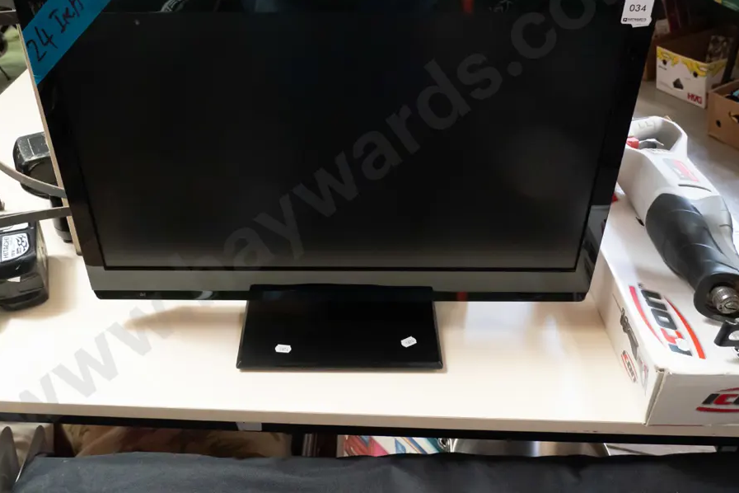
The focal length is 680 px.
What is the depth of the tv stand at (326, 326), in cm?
81.0
